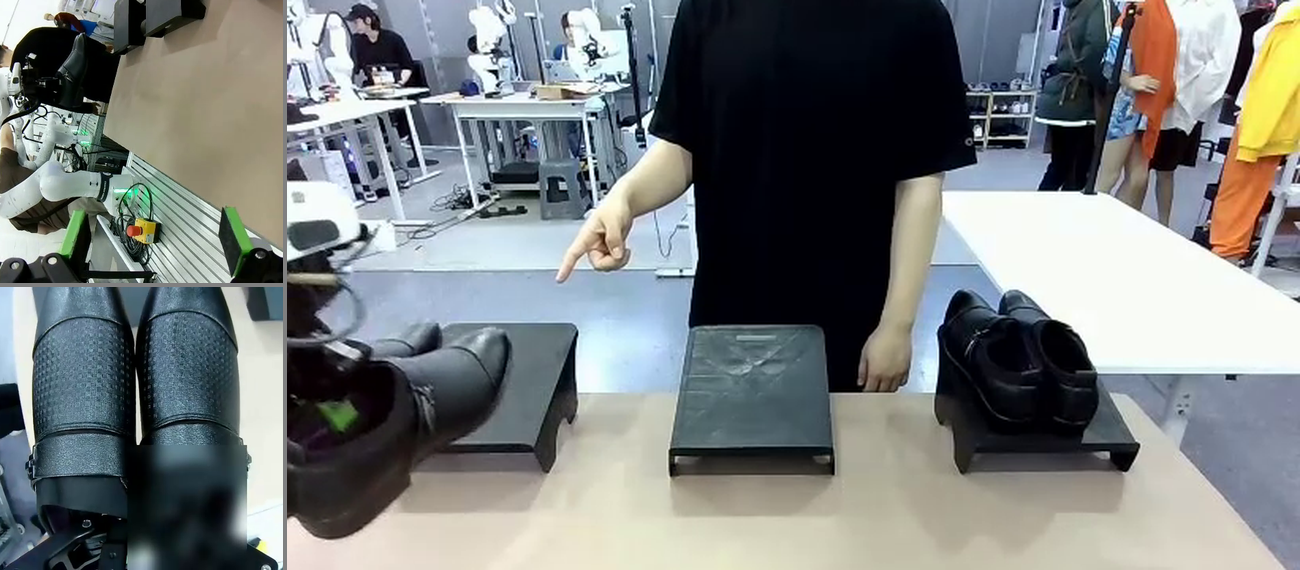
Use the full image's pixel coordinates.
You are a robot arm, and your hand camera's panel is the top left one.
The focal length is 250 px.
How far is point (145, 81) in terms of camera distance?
0.812 meters

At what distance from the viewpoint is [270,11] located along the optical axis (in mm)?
341

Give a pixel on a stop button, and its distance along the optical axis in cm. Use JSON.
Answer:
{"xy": [145, 229], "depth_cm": 78.1}

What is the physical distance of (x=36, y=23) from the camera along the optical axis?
16.521ft

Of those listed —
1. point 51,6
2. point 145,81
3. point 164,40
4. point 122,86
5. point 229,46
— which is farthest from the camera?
point 51,6

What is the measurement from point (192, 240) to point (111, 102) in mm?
746

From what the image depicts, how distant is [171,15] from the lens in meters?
0.552

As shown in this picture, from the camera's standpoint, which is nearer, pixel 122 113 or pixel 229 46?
pixel 229 46

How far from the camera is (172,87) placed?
0.628 m

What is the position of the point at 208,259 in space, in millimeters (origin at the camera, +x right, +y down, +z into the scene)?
(167, 294, 557)

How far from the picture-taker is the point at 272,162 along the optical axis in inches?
12.10

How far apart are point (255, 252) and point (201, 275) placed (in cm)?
56.7

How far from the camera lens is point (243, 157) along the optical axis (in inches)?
14.22

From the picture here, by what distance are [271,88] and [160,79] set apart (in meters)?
0.410

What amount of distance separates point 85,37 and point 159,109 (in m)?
0.432

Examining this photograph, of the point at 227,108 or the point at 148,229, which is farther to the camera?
the point at 148,229

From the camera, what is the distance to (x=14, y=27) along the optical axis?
4.855 meters

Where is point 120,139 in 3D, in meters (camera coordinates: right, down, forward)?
(-0.079, -0.008, 0.927)
